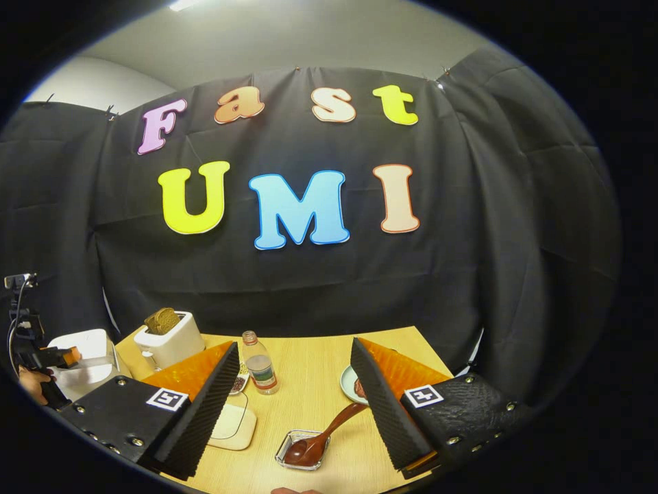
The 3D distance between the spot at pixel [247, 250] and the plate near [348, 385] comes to 0.622 m.
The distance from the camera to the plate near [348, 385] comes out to 0.444 m.
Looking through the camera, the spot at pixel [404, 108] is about 0.843 m away.
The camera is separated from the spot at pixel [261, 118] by 0.770 m.
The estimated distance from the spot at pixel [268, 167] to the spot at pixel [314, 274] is 0.495 m.
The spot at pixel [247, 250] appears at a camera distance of 0.788 m.
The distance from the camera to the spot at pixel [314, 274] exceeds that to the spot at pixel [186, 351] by 0.320 m.
